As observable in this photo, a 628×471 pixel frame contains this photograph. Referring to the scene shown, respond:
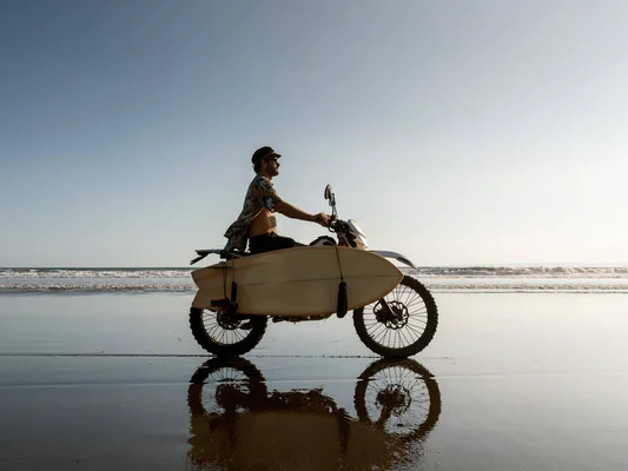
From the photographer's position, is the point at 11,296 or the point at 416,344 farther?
the point at 11,296

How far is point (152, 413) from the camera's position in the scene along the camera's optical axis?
336 cm

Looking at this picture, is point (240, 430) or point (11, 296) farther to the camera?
point (11, 296)

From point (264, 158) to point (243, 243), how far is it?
1.00 meters

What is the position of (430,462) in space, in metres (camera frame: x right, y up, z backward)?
(0.57, -1.10, -2.47)

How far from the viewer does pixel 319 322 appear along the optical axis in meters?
9.39

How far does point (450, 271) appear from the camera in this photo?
35516 millimetres

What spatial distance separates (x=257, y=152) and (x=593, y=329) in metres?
5.93

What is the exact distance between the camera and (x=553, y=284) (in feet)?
68.9

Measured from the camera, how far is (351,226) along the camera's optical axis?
229 inches

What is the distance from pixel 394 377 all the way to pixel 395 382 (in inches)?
7.9

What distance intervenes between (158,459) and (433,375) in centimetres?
291

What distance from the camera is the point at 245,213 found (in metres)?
5.74

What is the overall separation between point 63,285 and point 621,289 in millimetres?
20553

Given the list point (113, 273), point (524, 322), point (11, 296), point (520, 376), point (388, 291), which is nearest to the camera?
point (520, 376)

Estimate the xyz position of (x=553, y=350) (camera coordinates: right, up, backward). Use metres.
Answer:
(2.85, -1.37, -6.03)

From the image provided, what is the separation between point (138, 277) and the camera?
31.3 meters

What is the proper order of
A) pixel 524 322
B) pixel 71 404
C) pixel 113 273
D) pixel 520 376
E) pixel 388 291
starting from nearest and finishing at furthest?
pixel 71 404 < pixel 520 376 < pixel 388 291 < pixel 524 322 < pixel 113 273

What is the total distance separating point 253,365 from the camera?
5.26 meters

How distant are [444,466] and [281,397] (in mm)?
1703

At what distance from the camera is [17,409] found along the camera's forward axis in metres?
3.43

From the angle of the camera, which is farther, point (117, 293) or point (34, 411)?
point (117, 293)

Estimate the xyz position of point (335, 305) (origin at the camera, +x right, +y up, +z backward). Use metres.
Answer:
(0.23, -0.75, -5.46)
